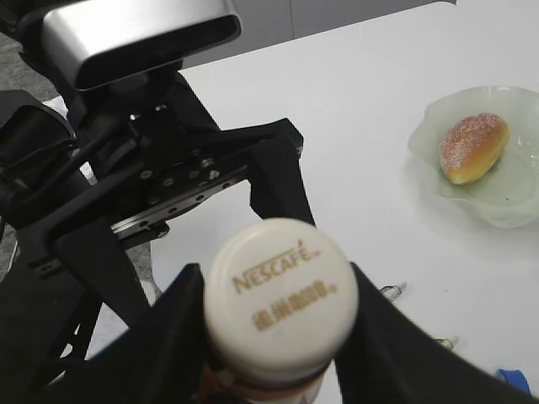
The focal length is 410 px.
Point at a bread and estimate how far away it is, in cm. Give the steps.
Location: (473, 148)
Endpoints: (445, 174), (501, 118)
Apparent size = sqrt((501 - 445)**2 + (174 - 118)**2) = 79 px
True size ~ 10.6 cm
Depth = focal length * true size / apparent size = 410 * 10.6 / 79 = 55.0 cm
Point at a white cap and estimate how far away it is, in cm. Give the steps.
Location: (280, 289)
Endpoints: (231, 367), (325, 236)
Apparent size = sqrt((325 - 231)**2 + (367 - 236)**2) = 161 px
True size ~ 3.4 cm
Depth = focal length * true size / apparent size = 410 * 3.4 / 161 = 8.7 cm
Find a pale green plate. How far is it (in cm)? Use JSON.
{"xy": [505, 210], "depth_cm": 51.6}
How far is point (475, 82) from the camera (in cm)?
65.9
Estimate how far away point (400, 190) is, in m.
0.556
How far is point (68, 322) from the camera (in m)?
0.525
